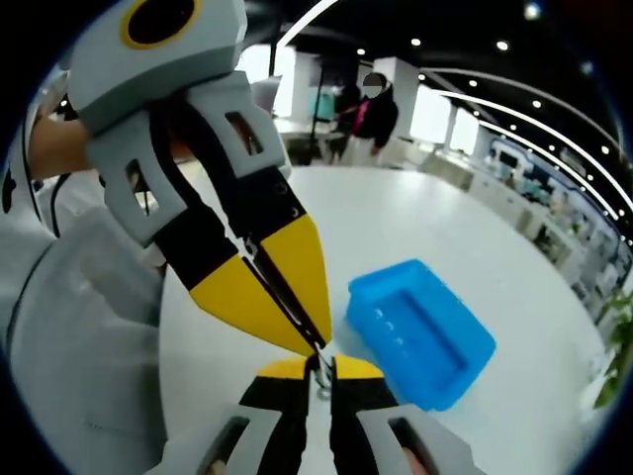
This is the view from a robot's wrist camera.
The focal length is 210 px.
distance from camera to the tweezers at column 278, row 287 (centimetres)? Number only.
7.4
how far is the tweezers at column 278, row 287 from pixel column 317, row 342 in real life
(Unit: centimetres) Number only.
2.8
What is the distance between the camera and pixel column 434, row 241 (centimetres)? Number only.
42.3
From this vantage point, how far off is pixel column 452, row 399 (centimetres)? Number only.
12.3
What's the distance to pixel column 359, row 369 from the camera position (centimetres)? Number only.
8.3
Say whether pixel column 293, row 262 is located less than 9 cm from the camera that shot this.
yes
